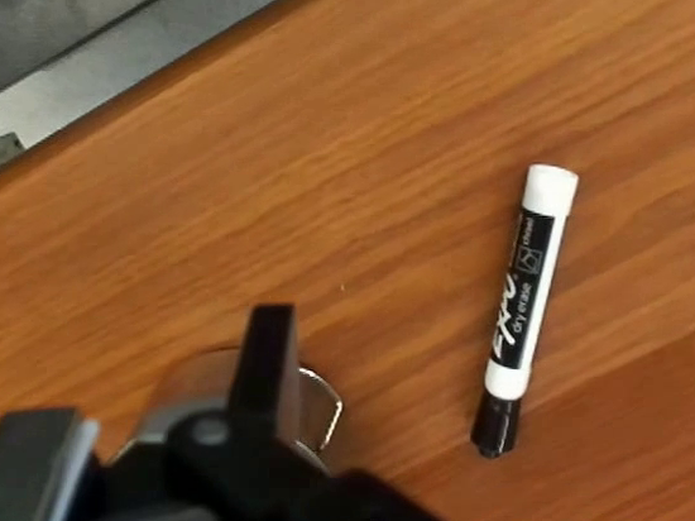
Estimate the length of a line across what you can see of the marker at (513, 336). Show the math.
Actual span ≈ 12.4 cm
Edges: (484, 456), (555, 166)
Span in pixels = √((555 − 484)² + (456 − 166)²) = 299 px
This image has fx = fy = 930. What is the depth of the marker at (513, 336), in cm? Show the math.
Distance from the camera = focal length × actual span / span in pixels = 930 × 12.4 / 299 = 38.6 cm
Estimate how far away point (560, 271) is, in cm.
37.2
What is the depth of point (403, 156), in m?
0.361
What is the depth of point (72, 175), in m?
0.368
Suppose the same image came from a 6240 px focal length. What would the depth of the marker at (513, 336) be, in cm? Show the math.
Distance from the camera = focal length × actual span / span in pixels = 6240 × 12.4 / 299 = 258.8 cm
